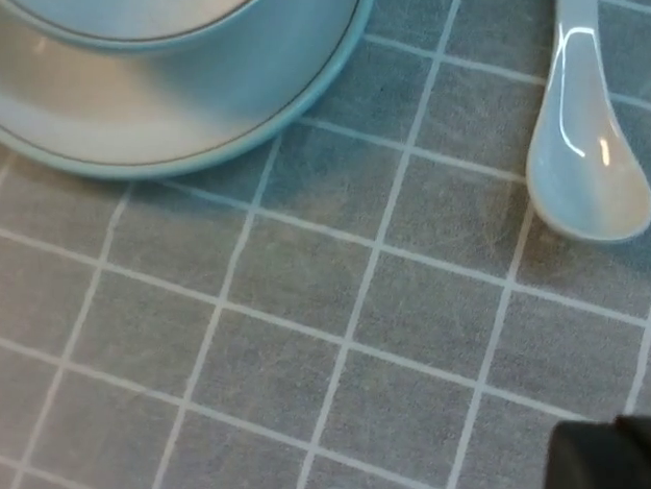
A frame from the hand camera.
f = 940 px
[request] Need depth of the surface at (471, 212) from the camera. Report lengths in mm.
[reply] Somewhere near 347mm.
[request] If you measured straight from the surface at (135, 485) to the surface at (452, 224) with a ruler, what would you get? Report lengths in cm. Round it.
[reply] Straight line: 15cm.
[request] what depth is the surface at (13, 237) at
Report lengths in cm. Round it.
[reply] Around 35cm.
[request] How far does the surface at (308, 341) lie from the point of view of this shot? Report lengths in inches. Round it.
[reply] Around 13in.
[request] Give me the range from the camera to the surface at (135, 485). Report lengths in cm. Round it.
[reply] Estimated at 33cm.
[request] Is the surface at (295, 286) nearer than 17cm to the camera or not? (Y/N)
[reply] N
